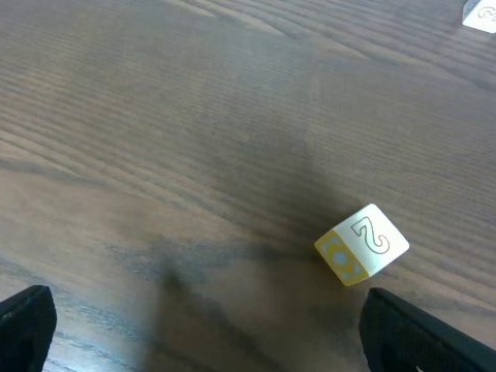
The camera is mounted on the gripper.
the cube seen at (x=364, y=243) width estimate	1.6 inches
